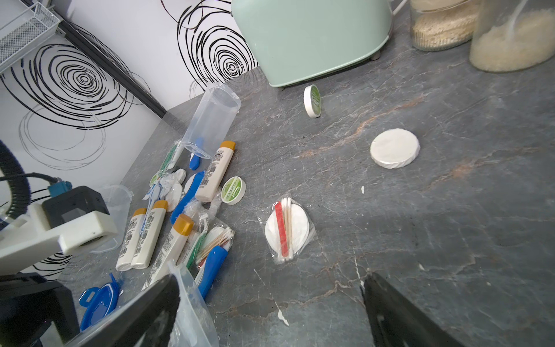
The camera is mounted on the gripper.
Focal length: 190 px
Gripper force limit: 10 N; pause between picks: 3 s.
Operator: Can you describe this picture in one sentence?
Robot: A gripper's view of a dark grey countertop with a pale green appliance, glass jars, round white items, and a cluster of small bottles and other toiletry-like items beside clear plastic containers.
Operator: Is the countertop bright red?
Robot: No, it's dark grey.
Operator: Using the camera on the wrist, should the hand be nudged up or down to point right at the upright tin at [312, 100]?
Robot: Up
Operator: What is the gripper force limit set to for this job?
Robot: 10 N
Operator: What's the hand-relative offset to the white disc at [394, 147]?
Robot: Right 13.3 cm; up 1.6 cm; forward 14.0 cm
